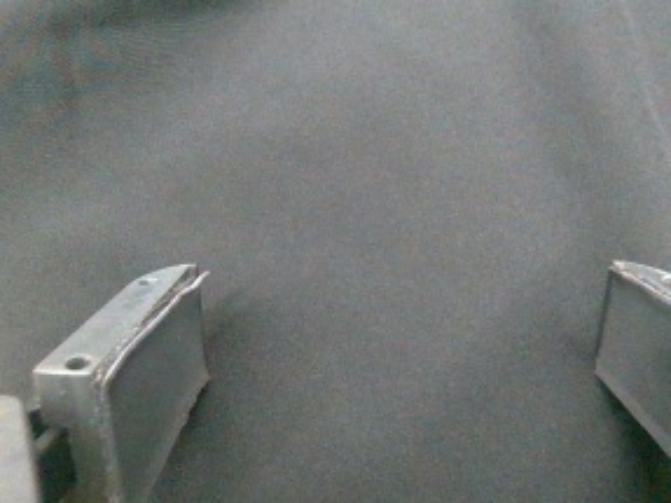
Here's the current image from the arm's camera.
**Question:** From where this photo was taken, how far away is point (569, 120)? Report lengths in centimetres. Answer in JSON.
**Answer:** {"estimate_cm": 16.0}

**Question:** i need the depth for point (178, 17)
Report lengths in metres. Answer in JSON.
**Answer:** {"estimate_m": 0.171}

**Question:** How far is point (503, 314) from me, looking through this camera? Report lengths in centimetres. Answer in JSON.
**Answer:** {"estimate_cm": 12.5}

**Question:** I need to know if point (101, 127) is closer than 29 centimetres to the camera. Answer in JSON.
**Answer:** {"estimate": true}

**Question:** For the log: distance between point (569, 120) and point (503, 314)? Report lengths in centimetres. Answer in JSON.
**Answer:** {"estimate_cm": 7.5}

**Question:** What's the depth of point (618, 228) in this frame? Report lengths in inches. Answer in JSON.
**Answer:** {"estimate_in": 5.4}

